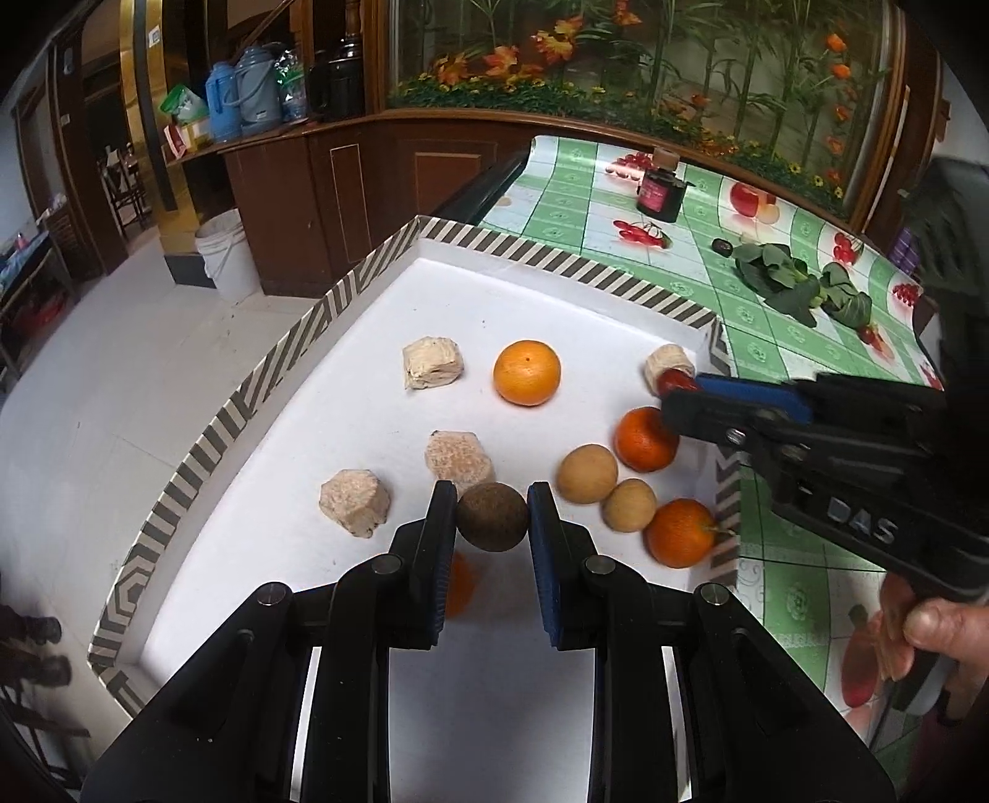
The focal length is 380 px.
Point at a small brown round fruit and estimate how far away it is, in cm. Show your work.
Pixel: (588, 472)
Edges: (586, 444), (586, 503)
Size in pixels = 503 - 444 = 59 px
Physical size: about 2.6 cm
Depth = focal length * physical size / size in pixels = 380 * 2.6 / 59 = 16.7 cm
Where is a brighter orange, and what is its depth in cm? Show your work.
Pixel: (526, 369)
Edges: (492, 373), (560, 373)
Size in pixels = 560 - 492 = 68 px
Physical size: about 3.4 cm
Depth = focal length * physical size / size in pixels = 380 * 3.4 / 68 = 19.0 cm
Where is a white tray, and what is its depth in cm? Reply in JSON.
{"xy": [489, 712], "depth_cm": 11.1}
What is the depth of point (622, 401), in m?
0.210
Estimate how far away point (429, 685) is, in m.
0.116
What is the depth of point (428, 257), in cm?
27.0
